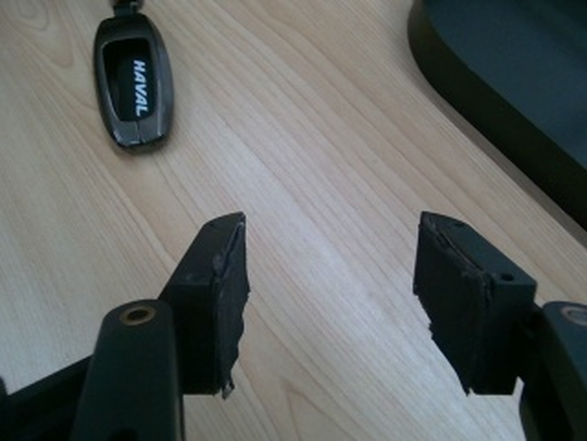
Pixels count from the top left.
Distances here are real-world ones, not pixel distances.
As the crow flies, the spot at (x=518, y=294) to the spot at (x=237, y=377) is 14.0 centimeters.
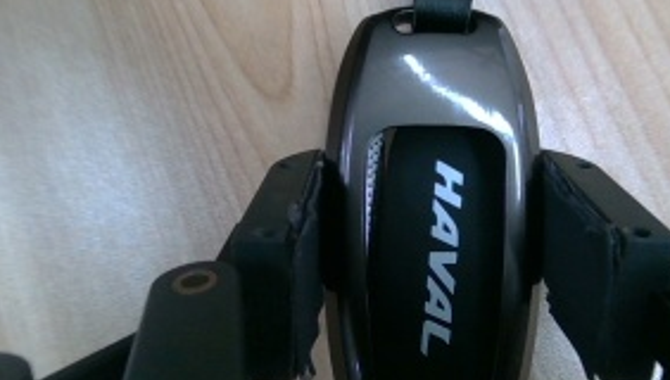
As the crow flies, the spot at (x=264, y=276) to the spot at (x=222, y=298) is 0.7 centimeters.
